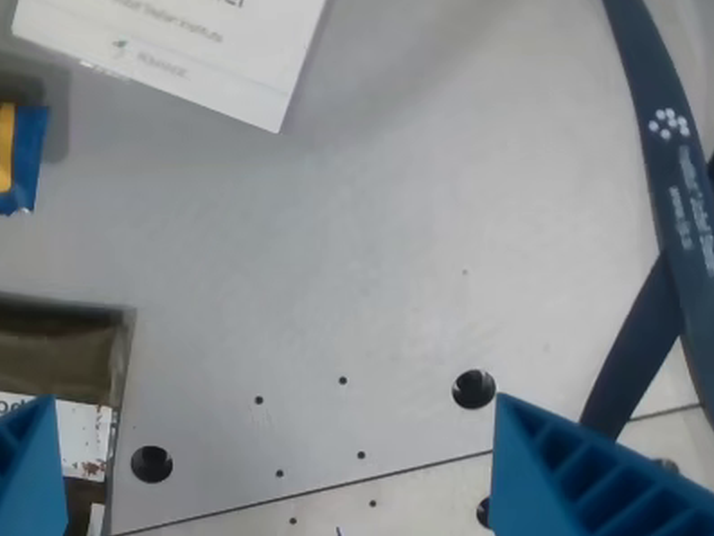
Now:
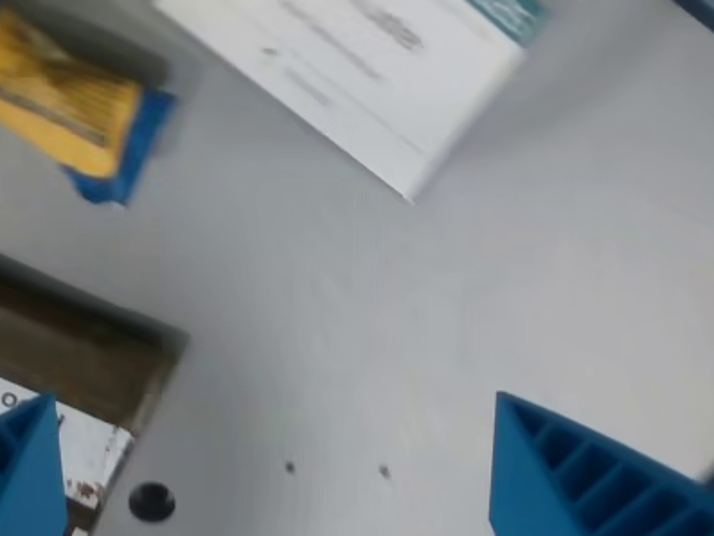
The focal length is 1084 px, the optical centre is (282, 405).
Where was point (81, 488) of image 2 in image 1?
[87, 467]
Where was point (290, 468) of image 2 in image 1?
[259, 401]
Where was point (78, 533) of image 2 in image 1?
[96, 507]
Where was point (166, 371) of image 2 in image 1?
[123, 344]
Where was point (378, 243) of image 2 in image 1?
[268, 180]
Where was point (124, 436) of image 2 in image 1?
[108, 412]
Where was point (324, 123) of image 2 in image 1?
[185, 90]
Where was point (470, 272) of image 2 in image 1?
[356, 182]
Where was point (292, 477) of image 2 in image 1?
[264, 409]
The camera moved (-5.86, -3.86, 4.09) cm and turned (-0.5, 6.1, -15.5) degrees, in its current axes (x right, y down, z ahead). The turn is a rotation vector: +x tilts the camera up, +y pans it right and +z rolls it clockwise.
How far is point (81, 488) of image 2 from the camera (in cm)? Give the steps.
Match in image 1: (87, 467)
Lens distortion: small
With the camera's turn undone = (87, 467) rotated by (0.5, -6.1, 15.5) degrees = (-42, 388)
Shift in x = -42 - 81 = -123 px
Pixels from centre = -42 - 282 = -324 px
Depth = (focal length · move right - pixels from centre · move ahead) / shift = (1084 · (-5.86) - (-324) · 4.09) / (-123) = (-6352.24 - (-1325.16)) / (-123) = -5027.08 / (-123) = 40.9 cm
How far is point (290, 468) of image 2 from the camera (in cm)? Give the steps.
Match in image 1: (259, 401)
Lens distortion: small
With the camera's turn undone = (259, 401) rotated by (0.5, -6.1, 15.5) degrees = (147, 370)
Shift in x = 147 - 290 = -143 px
Pixels from centre = 147 - 282 = -135 px
Depth = (focal length · move right - pixels from centre · move ahead) / shift = (1084 · (-5.86) - (-135) · 4.09) / (-143) = (-6352.24 - (-552.15)) / (-143) = -5800.09 / (-143) = 40.6 cm
